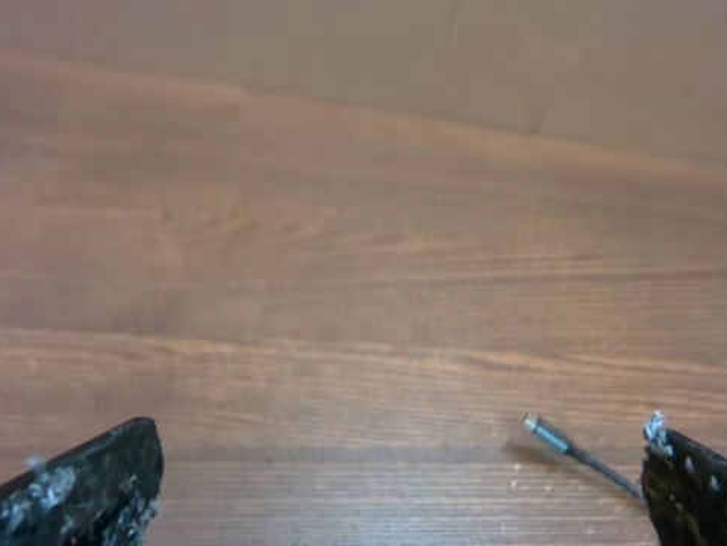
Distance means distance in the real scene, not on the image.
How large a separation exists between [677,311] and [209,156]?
436mm

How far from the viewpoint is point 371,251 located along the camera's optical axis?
0.40 metres

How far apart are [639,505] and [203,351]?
0.27m

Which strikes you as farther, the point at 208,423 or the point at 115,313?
the point at 115,313

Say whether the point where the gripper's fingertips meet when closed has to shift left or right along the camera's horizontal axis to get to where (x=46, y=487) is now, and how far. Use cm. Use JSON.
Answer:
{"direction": "left", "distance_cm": 5.1}

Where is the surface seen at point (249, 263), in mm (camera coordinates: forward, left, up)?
(366, 82, 7)

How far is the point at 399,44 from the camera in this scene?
0.56 m

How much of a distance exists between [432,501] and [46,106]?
1.580 feet

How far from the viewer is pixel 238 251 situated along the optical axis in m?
0.37

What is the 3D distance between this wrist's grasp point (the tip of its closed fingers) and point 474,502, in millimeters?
190

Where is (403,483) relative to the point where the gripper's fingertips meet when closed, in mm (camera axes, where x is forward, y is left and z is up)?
(164, -13, -77)

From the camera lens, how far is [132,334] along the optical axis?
12.02 inches

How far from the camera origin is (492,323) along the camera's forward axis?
356mm

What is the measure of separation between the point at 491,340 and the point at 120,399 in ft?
0.76

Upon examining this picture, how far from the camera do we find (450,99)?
601 mm

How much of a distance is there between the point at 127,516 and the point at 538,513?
23.1 cm

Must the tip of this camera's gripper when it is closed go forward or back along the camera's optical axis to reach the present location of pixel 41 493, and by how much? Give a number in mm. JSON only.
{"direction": "back", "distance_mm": 26}

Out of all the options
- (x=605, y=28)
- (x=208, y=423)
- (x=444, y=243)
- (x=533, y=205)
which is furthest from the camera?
(x=605, y=28)

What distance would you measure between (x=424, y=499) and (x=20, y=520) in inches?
8.68

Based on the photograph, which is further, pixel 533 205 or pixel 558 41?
pixel 558 41

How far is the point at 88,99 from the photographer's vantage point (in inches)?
19.76

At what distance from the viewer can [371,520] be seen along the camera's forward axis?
9.54 inches

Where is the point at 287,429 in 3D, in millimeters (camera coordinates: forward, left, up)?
(273, 41, -86)

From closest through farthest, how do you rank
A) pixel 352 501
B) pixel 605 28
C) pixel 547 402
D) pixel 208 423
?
1. pixel 352 501
2. pixel 208 423
3. pixel 547 402
4. pixel 605 28

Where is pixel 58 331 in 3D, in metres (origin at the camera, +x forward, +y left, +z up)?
(0.300, 0.175, -0.034)

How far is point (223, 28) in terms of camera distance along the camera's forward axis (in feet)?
1.77

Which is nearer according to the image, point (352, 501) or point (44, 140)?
point (352, 501)
